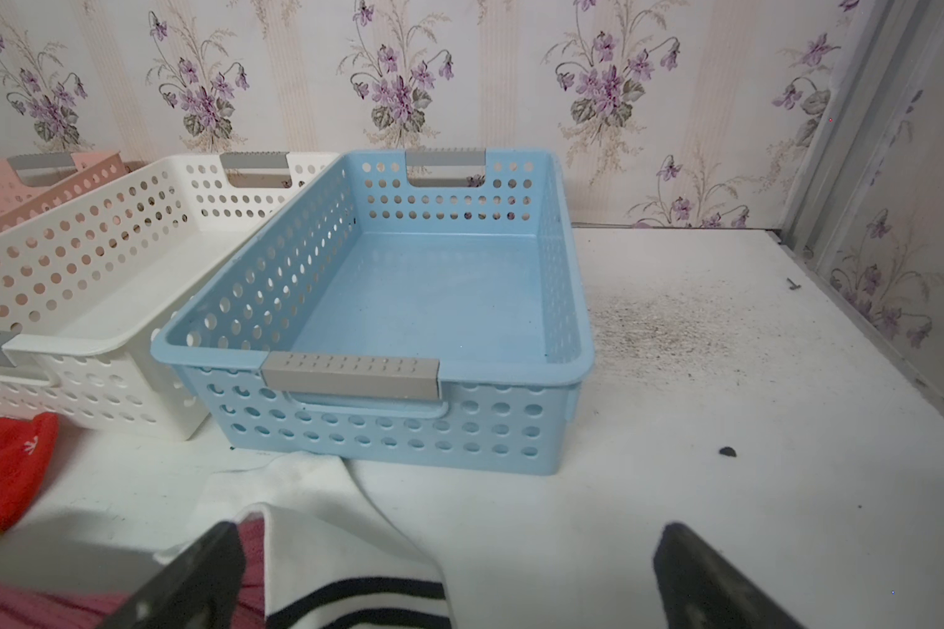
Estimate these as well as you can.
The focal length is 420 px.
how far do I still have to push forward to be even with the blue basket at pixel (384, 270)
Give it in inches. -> 12.2in
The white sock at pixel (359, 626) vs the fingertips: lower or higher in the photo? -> lower
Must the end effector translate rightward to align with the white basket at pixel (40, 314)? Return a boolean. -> false
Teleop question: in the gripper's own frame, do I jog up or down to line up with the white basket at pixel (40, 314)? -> down
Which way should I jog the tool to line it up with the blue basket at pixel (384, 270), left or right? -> left
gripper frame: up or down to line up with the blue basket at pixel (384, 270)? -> down
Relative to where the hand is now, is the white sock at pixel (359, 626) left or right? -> left
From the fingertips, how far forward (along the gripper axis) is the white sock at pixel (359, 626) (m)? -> 0.025m
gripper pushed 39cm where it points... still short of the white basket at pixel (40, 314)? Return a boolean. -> false
